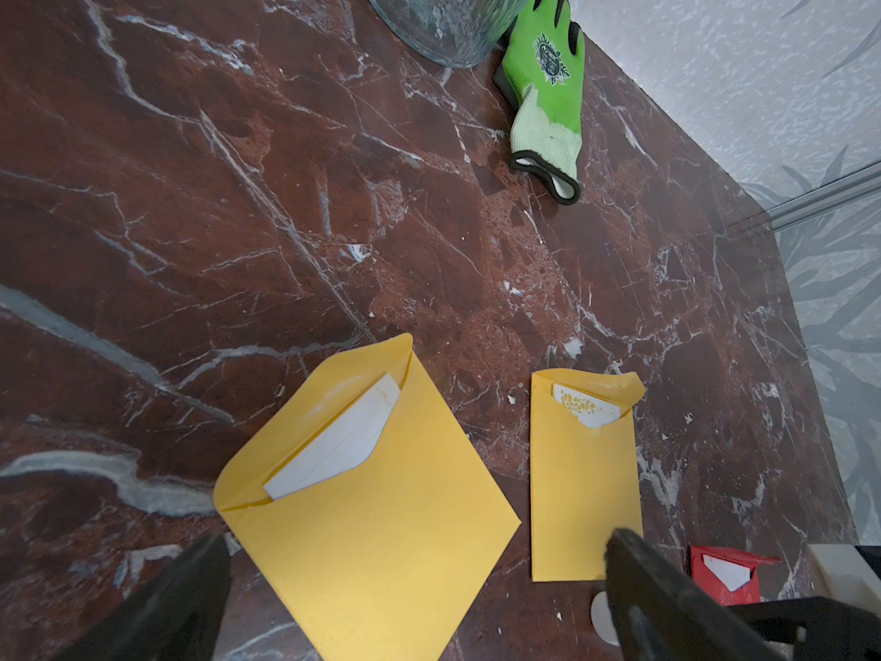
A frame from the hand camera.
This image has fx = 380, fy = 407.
- In image terms, is the wide envelope @ (381, 584) left of the end effector? Answer yes or no.
- Yes.
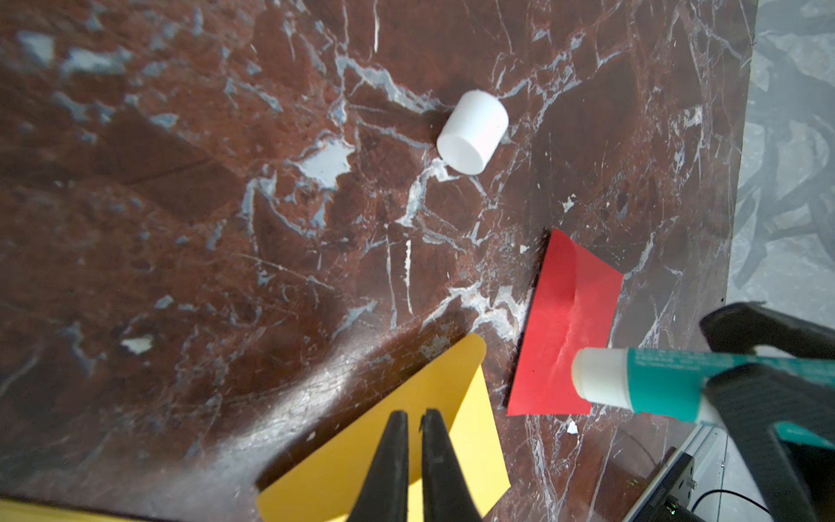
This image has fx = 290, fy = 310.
- In image terms, is the red envelope left of the end effector? Answer yes or no.
- No.
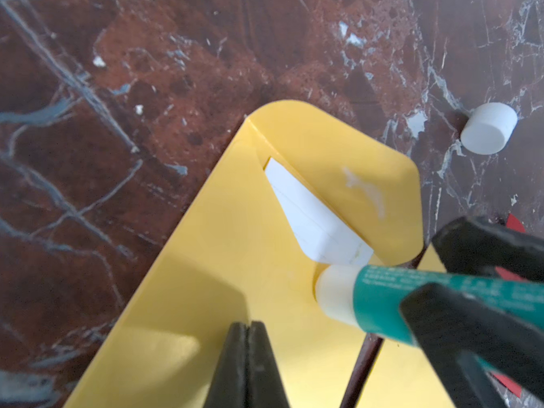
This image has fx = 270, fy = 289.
- In image terms, is the glue stick @ (384, 302) left of the end effector? Answer yes or no.
- No.
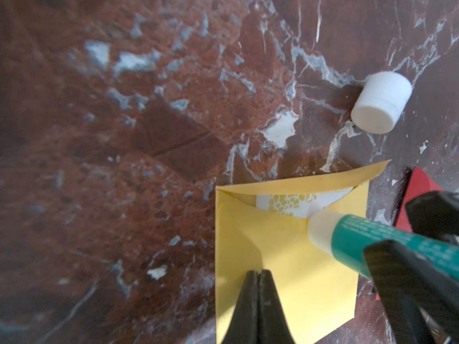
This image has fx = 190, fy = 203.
- In image terms, is the glue stick @ (443, 259) left of the end effector? Answer yes or no.
- No.
